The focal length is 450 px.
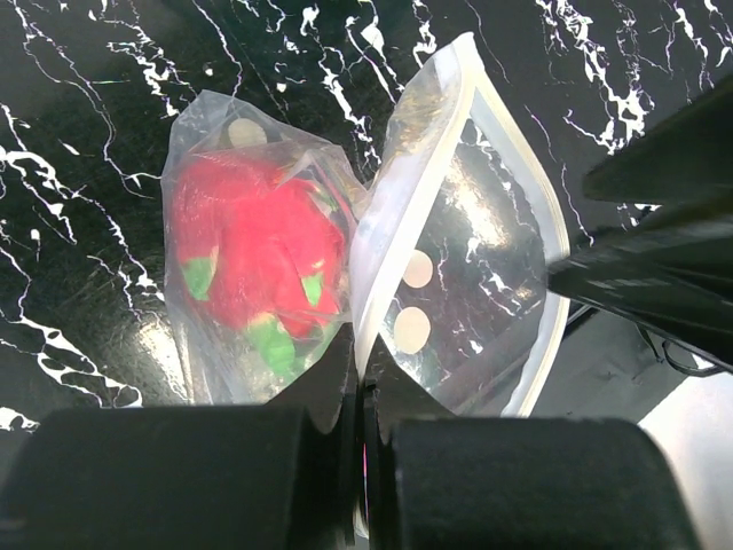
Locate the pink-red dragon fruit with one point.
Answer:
(257, 258)

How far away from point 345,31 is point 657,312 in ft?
0.935

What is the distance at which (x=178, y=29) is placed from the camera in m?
0.295

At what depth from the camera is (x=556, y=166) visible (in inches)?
14.89

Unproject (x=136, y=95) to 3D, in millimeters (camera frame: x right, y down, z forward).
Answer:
(-153, -121, 292)

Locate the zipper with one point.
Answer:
[525,167]

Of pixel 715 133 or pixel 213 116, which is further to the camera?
pixel 213 116

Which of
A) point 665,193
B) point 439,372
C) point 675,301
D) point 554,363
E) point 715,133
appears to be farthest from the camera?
point 554,363

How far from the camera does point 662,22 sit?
39.5cm

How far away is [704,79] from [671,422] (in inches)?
13.00

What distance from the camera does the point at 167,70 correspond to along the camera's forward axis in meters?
0.295

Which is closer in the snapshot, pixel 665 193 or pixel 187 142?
pixel 665 193

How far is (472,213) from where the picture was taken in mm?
363

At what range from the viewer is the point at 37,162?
280mm

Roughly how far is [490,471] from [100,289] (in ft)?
1.051

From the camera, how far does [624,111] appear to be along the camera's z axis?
0.392 meters

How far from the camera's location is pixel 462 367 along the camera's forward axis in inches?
14.59

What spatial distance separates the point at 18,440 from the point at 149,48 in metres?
0.272

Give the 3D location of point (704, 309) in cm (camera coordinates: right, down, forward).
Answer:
(10.1, 0.9, 13.3)
